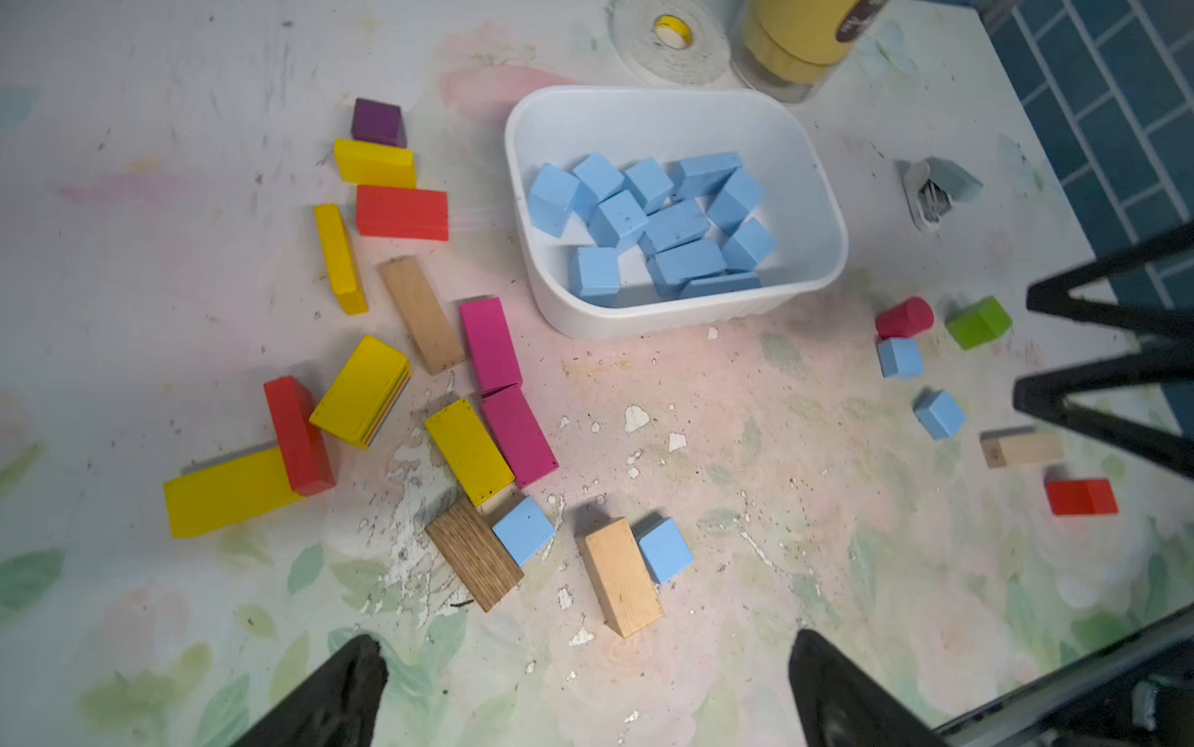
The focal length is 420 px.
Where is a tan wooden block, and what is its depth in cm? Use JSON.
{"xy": [412, 291], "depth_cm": 28.4}
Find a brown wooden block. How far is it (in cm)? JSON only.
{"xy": [462, 535], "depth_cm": 24.7}
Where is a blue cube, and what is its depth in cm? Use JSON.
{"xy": [665, 551], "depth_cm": 27.6}
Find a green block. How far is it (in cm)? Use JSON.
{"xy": [980, 322], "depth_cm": 38.8}
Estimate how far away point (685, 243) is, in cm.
34.0
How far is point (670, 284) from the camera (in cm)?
32.0
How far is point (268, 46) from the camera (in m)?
0.315
